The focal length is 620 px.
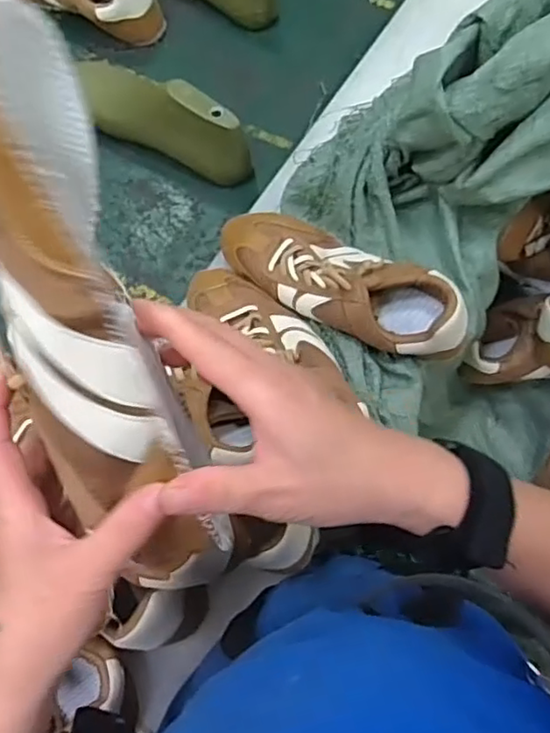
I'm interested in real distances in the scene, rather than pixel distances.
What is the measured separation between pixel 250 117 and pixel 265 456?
63.9cm

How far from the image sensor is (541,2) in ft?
1.81

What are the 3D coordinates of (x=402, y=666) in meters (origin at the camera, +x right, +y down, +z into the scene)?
(0.049, 0.115, 0.236)

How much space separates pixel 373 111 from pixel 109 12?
1.321 ft

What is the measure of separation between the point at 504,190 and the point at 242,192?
0.977 feet

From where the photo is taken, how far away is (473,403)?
34.36 inches

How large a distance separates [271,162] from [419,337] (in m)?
0.34

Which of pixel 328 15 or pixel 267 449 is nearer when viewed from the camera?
pixel 267 449

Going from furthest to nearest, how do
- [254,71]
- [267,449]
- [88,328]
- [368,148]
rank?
1. [254,71]
2. [368,148]
3. [267,449]
4. [88,328]

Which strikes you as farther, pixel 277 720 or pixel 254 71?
pixel 254 71

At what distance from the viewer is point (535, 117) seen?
56.6cm

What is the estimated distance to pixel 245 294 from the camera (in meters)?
0.61

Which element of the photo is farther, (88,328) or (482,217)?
(482,217)

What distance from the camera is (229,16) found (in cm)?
84.8

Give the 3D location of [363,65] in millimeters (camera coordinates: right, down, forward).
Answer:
(109, -373, 780)

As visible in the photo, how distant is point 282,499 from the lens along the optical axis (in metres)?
0.26

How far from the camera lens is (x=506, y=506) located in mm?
285

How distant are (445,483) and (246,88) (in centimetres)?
68.5

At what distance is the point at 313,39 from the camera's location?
84.4 cm

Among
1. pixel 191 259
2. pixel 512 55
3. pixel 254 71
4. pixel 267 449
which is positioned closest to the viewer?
pixel 267 449

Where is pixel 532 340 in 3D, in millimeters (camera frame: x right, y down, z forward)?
(322, -32, 789)

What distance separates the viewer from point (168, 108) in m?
0.69
